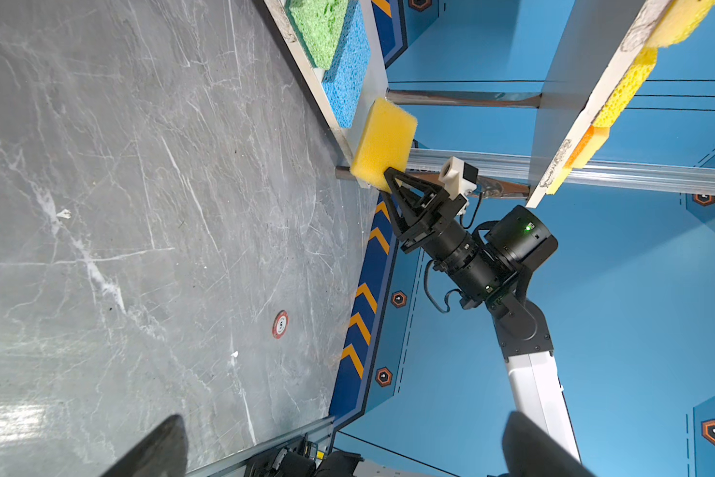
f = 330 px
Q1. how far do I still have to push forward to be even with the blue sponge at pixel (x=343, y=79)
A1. 37.7 cm

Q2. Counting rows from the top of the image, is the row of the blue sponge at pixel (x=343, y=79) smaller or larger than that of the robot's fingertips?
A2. smaller

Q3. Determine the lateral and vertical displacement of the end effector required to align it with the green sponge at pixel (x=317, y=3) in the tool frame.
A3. 2.2 cm left, then 14.2 cm up

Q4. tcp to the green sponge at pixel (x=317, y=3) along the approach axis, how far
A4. 30.7 cm

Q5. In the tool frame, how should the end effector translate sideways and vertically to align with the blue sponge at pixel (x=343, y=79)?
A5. 0.2 cm right, then 8.0 cm up

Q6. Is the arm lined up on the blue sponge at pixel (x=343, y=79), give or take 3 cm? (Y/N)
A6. N

